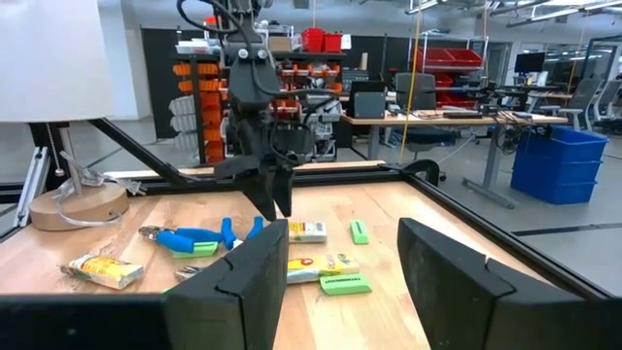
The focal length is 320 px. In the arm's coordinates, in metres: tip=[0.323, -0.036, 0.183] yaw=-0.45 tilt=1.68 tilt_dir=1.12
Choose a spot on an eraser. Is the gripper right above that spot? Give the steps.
Eraser: at (357, 225)
Going straight down, the gripper lands: below the image
Gap right in the image ≈ 0.058 m
Gap up in the image ≈ 0.367 m
Image right, in the arm's axes = (cos(yaw), sin(yaw)) = (cos(-0.45), sin(-0.45)) = (0.900, -0.435)
Image up, in the arm's axes = (-sin(yaw), cos(yaw)) = (0.435, 0.900)
Move = gap right × image right + gap up × image up = 0.058 × (0.900, -0.435) + 0.367 × (0.435, 0.900) = (0.212, 0.305) m
New position = tip + move = (0.323, -0.036) + (0.212, 0.305) = (0.535, 0.269) m
Distance to move = √(0.212² + 0.305²) = 0.371 m
Lined up (within 0.02 m)? 0.371 ≥ 0.02, so no
